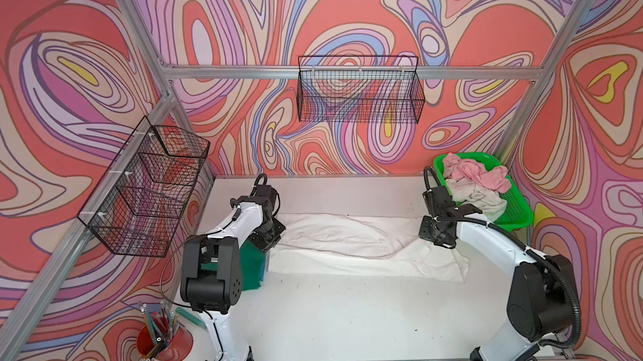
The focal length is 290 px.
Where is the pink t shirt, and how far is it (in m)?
(496, 178), 1.128 m
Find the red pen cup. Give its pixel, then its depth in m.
(176, 350), 0.786 m
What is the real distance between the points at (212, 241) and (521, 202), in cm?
102.6
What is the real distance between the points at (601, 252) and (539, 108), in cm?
50.8
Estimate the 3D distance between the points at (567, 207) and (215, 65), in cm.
115.1
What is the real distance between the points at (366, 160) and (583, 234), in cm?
75.6
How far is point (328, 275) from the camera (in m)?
0.944
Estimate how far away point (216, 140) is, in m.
1.141
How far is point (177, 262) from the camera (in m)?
1.021
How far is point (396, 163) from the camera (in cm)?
123.9
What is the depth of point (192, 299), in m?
0.517
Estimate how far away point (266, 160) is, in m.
1.222
